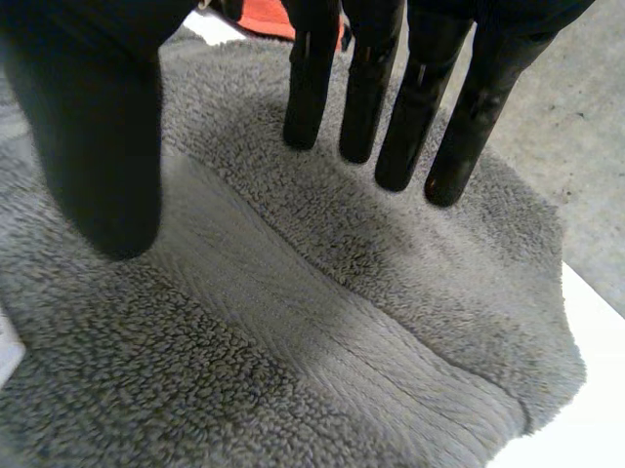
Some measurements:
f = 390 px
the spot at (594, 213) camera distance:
574 mm
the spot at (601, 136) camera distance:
558 mm
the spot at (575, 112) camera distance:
572 mm
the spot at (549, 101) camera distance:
590 mm
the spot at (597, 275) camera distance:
583 mm
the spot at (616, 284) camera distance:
569 mm
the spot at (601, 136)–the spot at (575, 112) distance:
51 mm
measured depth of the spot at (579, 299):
495 mm
